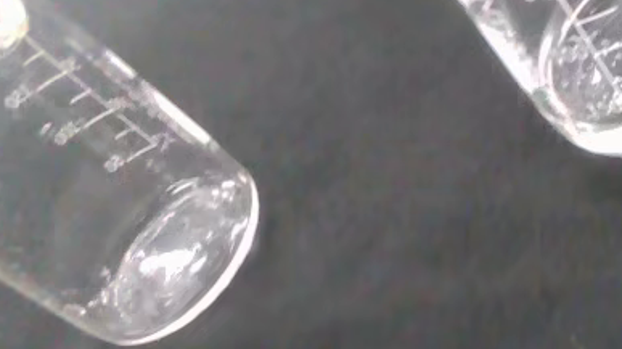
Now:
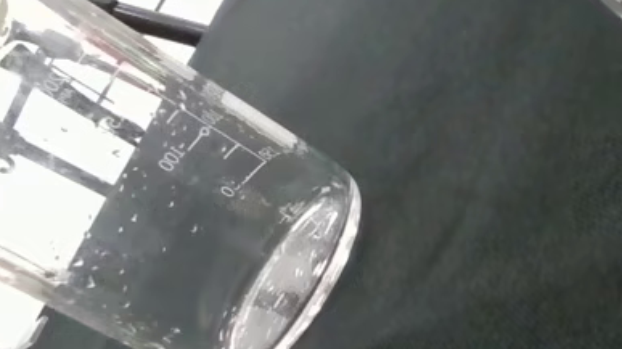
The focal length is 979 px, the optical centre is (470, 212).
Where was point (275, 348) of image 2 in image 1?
[184, 314]
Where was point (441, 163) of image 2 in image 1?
[348, 177]
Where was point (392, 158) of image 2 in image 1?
[286, 160]
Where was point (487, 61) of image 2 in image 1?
[381, 96]
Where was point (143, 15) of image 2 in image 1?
out of view
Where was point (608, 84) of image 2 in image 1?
[513, 150]
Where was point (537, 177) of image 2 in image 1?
[458, 211]
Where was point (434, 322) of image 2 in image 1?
[376, 311]
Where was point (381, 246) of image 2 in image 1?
[295, 239]
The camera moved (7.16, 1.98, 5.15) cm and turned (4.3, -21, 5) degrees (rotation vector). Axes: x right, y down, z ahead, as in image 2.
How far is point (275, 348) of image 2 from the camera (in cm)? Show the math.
Same point in image 1: (184, 314)
Lens distortion: small
Corrected for the turn = (184, 314) rotated by (-4.3, 21, -5) degrees = (562, 393)
Disparity in x = 562 - 275 = 287 px
Pixels from centre = 562 - 470 = 92 px
Depth = (focal length * move right - pixels from centre * move ahead) / disparity = (979 * 7.16 - 92 * 5.15) / 287 = (7009.64 - 473.8) / 287 = 6535.84 / 287 = 22.8 cm
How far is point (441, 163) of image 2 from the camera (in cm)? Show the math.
Same point in image 1: (348, 177)
Lens distortion: small
Corrected for the turn = (348, 177) rotated by (-4.3, 21, -5) degrees = (713, 246)
Disparity in x = 713 - 441 = 272 px
Pixels from centre = 713 - 470 = 243 px
Depth = (focal length * move right - pixels from centre * move ahead) / disparity = (979 * 7.16 - 243 * 5.15) / 272 = (7009.64 - 1251.45) / 272 = 5758.19 / 272 = 21.2 cm
